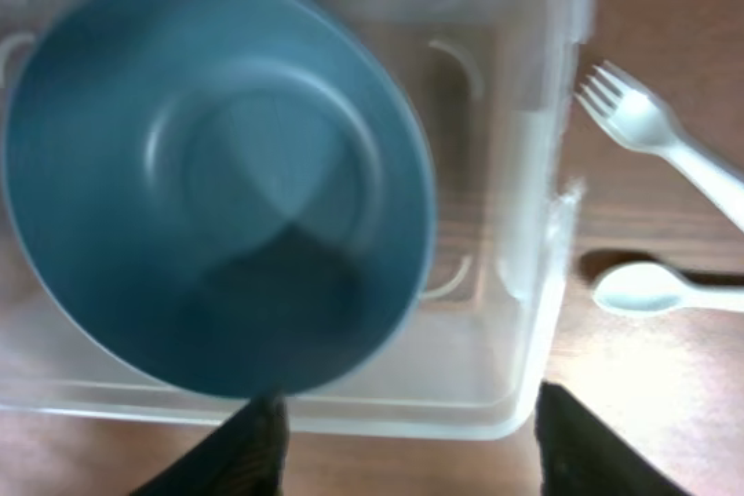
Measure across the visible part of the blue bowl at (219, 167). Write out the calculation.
Actual size ≈ 17.1 cm
Opposite edges: (7, 198), (433, 198)
Size in pixels = 433 − 7 = 426 px
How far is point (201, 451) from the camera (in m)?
0.067
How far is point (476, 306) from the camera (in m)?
0.280
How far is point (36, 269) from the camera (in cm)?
18.5
